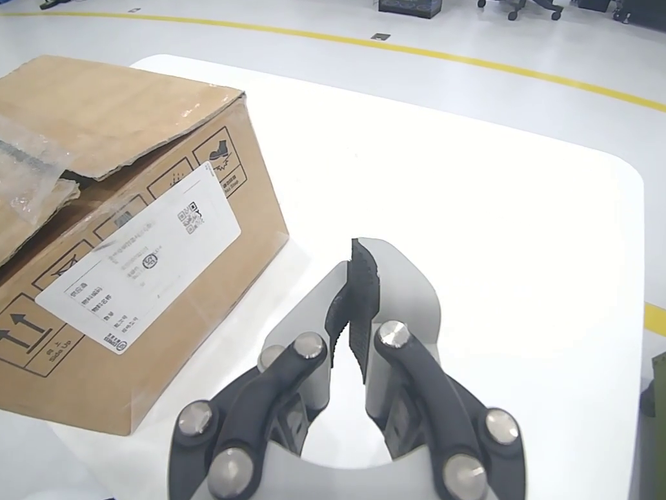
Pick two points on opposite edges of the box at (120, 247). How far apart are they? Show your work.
Physical size ≈ 30.4 cm
Edges: (120, 67), (120, 433)
Apparent size = 433 - 67 = 366 px
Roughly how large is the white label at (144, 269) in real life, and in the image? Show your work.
Physical size ≈ 12.8 cm
Edges: (75, 327), (226, 201)
Apparent size = sqrt((226 - 75)^2 + (327 - 201)^2) = 197 px
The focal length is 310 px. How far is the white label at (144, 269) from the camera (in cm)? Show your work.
Depth = focal length * physical size / apparent size = 310 * 12.8 / 197 = 20.1 cm
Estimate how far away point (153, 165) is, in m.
0.19
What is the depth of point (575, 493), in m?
0.21
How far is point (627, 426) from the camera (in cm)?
22.9
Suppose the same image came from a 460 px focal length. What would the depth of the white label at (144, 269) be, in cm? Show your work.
Depth = focal length * physical size / apparent size = 460 * 12.8 / 197 = 29.9 cm
